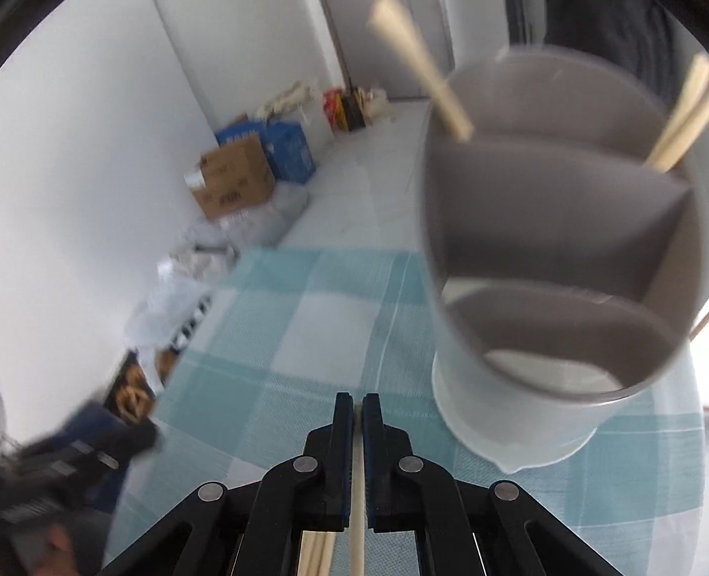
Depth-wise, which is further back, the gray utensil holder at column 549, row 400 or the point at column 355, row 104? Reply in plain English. The farther one is the point at column 355, row 104.
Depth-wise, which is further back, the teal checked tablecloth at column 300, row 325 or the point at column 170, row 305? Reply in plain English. The farther one is the point at column 170, row 305.
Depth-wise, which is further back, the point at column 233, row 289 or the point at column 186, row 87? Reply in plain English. The farther one is the point at column 186, row 87.
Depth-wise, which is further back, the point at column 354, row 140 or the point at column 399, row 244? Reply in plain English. The farther one is the point at column 354, row 140.
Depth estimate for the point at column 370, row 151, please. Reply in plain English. The point at column 370, row 151 sits about 143.1 centimetres away.
